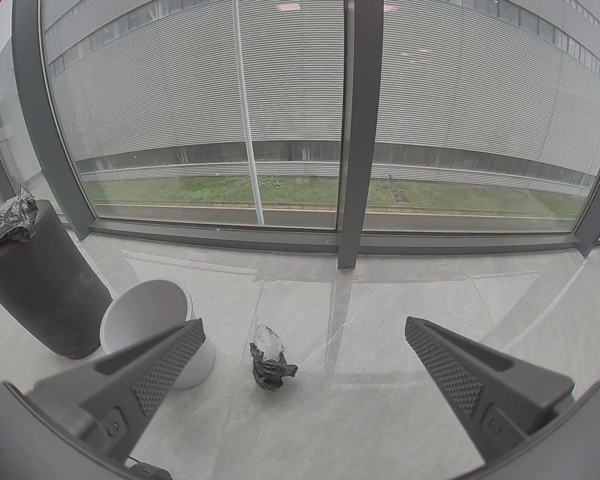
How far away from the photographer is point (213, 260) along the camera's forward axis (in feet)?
2.809

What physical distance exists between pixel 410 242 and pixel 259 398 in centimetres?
72.9

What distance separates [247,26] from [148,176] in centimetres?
73.4

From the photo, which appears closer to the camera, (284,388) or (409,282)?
(284,388)

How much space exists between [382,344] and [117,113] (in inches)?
49.86

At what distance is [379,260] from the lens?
2.669ft

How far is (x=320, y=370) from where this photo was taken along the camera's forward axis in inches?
21.28

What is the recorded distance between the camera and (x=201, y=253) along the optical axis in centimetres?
88.5

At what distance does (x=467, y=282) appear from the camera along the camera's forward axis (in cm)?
68.8

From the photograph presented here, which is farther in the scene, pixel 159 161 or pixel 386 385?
pixel 159 161

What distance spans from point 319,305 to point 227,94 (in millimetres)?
735

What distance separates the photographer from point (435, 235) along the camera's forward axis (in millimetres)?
822

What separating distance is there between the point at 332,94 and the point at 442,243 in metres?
0.697

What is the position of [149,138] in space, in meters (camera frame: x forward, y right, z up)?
(0.698, -0.603, 0.386)

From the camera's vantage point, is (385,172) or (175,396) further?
(385,172)

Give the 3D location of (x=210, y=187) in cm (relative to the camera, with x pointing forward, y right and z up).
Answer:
(82.3, -36.3, 20.5)

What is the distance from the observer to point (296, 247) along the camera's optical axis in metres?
0.859

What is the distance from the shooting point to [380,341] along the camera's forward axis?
58.3 centimetres

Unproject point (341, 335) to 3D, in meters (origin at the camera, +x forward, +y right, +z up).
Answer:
(0.610, 0.120, -0.279)

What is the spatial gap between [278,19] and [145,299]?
84.8cm

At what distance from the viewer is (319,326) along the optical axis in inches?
24.98
